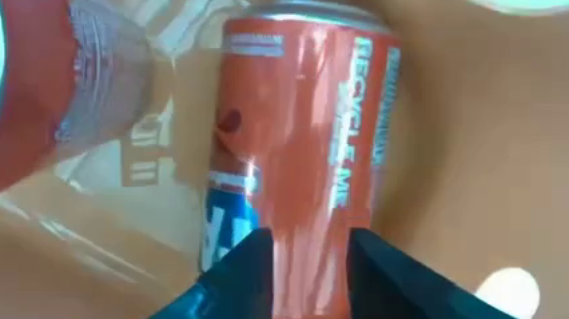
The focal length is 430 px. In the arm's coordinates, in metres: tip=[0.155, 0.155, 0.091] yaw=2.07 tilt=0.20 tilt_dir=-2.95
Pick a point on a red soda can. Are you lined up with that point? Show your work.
Red soda can: pixel (301, 184)
Where the gripper would land: (284, 225)
Error right in the image ≈ 0.005 m
Error up in the image ≈ 0.013 m
Image right, in the arm's axes = (cos(yaw), sin(yaw)) = (cos(2.07), sin(2.07)) = (-0.479, 0.878)
Image up, in the arm's axes = (-sin(yaw), cos(yaw)) = (-0.878, -0.479)
Move = error right × image right + error up × image up = 0.005 × (-0.479, 0.878) + 0.013 × (-0.878, -0.479) = (-0.014, -0.002) m
Goal = tip + move = (0.155, 0.155) + (-0.014, -0.002) = (0.141, 0.153) m
Length of the move = √((-0.014)² + (-0.002)²) = 0.014 m
Lined up (within 0.02 m)? 0.014 < 0.02, so yes
